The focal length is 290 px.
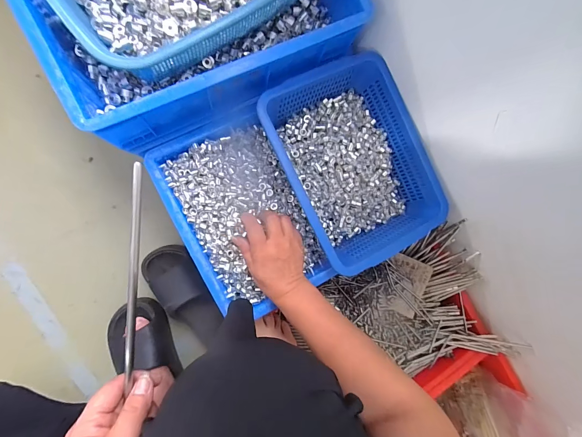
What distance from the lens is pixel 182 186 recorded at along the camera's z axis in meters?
0.46

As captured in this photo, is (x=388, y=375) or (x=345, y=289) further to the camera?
(x=345, y=289)

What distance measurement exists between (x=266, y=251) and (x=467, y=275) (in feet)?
1.31

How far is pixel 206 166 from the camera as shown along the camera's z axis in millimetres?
471

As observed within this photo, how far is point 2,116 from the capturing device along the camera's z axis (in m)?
0.60

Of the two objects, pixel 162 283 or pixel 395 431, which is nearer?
pixel 395 431

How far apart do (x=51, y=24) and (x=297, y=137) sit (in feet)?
1.20

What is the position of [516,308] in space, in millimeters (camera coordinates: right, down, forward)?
(385, 154, 499)

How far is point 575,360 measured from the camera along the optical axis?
0.45m

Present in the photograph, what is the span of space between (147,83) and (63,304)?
0.50 metres

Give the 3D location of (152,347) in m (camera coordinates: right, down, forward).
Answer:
(-0.259, 0.242, 0.547)

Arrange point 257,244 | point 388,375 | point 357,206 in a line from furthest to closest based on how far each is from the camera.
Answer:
point 357,206 → point 257,244 → point 388,375

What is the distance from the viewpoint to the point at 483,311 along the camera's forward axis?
1.957 feet

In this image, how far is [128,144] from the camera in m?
0.43

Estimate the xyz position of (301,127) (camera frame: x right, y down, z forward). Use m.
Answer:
(0.018, -0.160, 0.512)

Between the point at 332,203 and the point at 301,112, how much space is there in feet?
0.56

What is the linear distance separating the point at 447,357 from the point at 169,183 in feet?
2.07

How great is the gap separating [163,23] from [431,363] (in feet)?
2.42

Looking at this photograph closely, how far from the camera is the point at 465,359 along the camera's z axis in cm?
59.1

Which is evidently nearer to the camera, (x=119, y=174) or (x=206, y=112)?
(x=206, y=112)

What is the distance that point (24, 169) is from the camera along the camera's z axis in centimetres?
61.3

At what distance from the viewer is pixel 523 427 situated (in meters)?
0.60

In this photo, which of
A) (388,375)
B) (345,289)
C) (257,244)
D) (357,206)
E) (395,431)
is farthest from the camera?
(345,289)
